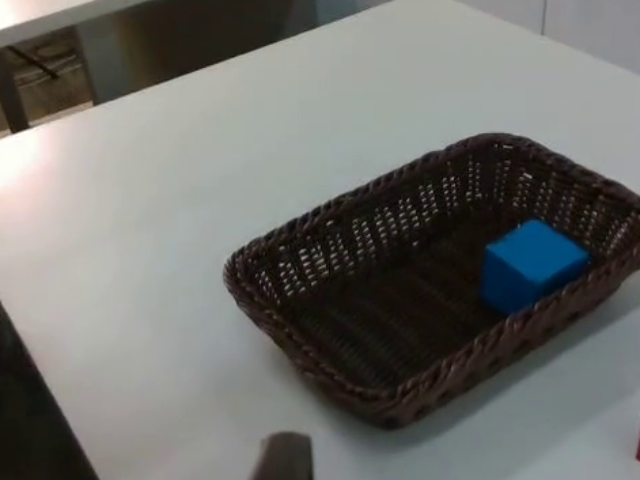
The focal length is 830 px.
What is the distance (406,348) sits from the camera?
596mm

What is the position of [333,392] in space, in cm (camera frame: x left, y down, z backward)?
(-0.8, 9.3, -50.2)

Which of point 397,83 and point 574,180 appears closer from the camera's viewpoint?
point 574,180

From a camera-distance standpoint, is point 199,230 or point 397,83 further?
point 397,83

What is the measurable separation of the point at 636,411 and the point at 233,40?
3.989 ft

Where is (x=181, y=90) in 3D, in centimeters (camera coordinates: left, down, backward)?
(16.3, -17.6, -97.3)

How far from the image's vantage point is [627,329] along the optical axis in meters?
0.614

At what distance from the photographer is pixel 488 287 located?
617 millimetres

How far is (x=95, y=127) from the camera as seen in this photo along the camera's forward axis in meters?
0.918

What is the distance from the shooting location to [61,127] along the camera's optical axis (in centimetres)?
92.4

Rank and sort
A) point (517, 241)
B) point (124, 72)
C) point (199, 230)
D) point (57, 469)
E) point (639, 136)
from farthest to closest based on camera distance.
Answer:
point (57, 469)
point (124, 72)
point (639, 136)
point (199, 230)
point (517, 241)

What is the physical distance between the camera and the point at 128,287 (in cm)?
69.1

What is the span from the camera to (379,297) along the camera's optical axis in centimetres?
64.5

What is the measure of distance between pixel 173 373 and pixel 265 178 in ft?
0.859

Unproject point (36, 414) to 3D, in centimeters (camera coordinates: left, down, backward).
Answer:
(56.6, 34.8, -163.0)

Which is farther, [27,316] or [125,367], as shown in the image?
[27,316]

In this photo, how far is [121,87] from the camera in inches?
53.61

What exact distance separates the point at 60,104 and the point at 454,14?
1.717 meters

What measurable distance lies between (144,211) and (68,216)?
0.240ft

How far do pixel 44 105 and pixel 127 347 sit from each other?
2.051m

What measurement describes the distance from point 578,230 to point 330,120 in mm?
319

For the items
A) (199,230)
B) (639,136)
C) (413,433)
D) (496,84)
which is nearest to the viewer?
(413,433)

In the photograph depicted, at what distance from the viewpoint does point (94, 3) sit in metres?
1.236
